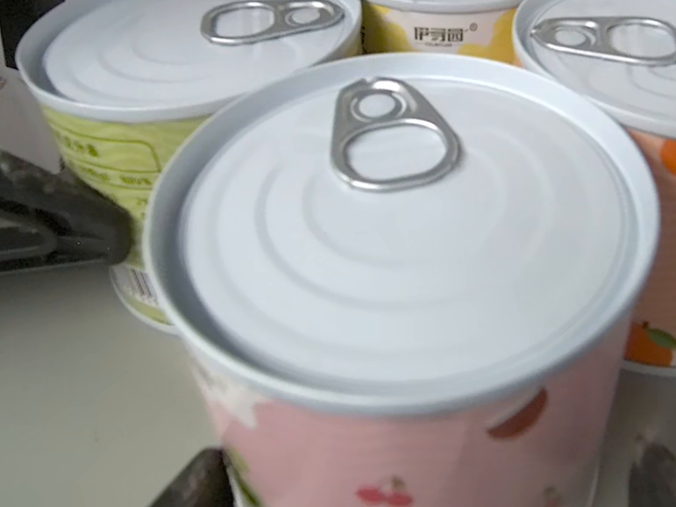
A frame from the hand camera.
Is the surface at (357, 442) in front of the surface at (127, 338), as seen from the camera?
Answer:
yes
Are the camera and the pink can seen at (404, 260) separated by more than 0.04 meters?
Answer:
yes
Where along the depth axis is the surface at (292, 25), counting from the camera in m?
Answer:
0.140
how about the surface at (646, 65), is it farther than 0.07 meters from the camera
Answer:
yes
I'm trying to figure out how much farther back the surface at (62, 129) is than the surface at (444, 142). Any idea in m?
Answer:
0.030
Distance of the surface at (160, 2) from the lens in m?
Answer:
0.152
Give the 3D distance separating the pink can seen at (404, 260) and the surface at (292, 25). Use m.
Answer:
0.080
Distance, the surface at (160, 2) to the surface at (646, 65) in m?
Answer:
0.119
